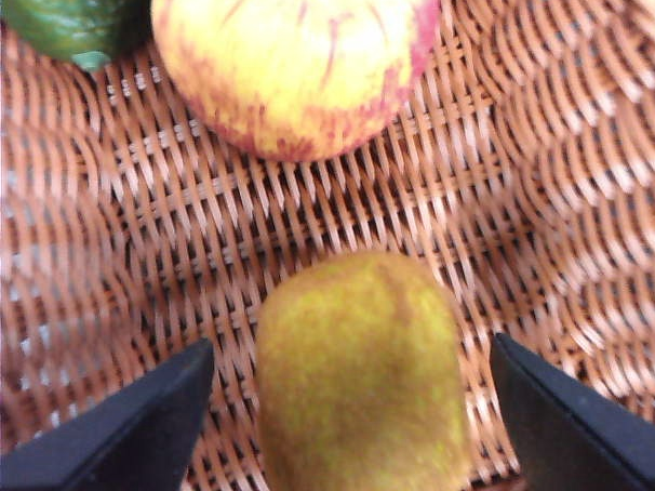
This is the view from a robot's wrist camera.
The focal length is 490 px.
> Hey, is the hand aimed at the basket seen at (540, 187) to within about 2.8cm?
No
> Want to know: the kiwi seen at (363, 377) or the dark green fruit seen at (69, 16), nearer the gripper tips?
kiwi
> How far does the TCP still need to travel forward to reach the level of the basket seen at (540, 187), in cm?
4.9
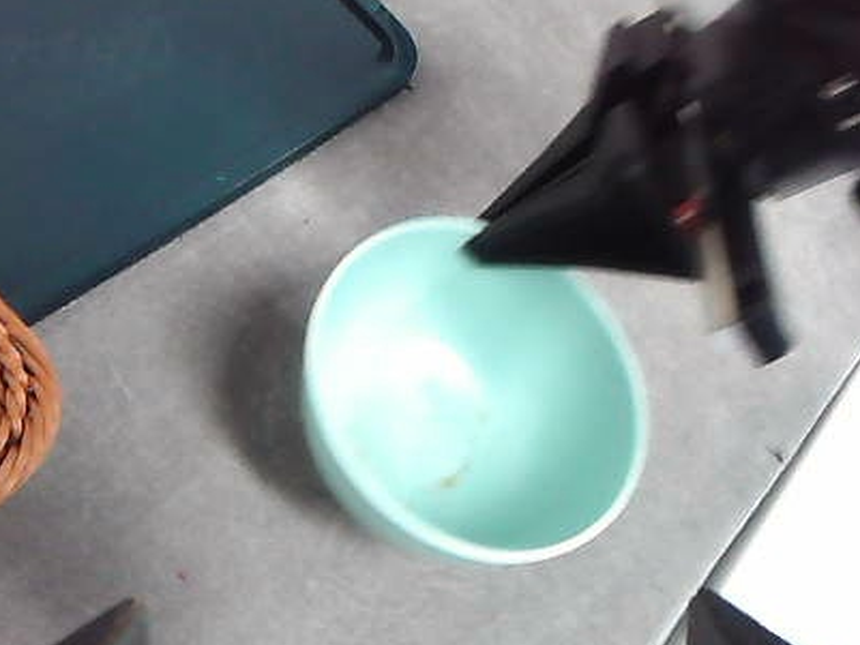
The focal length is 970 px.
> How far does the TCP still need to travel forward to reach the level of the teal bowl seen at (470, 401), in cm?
26.2
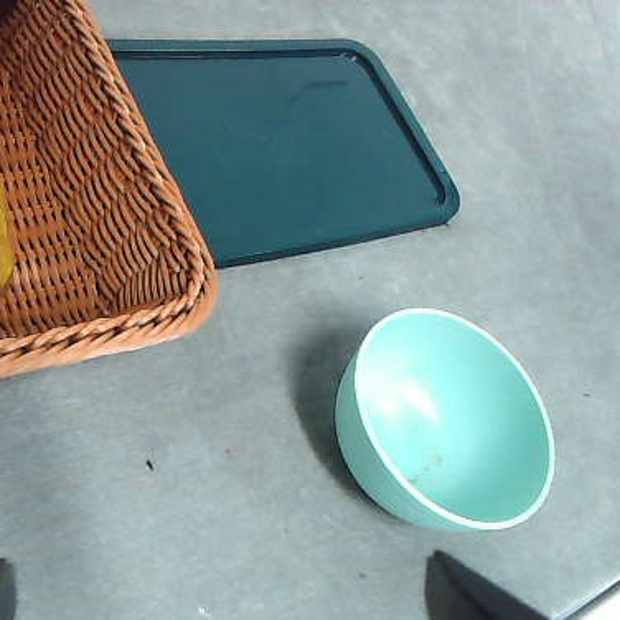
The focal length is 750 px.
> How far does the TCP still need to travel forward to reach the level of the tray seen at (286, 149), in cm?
41.1
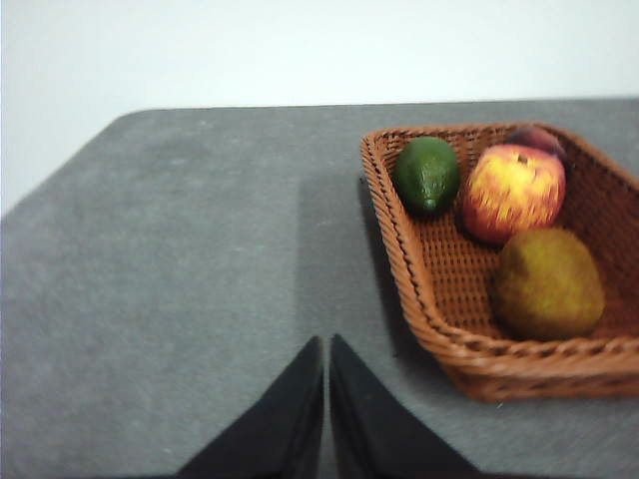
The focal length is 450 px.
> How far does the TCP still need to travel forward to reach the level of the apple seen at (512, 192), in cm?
20.0
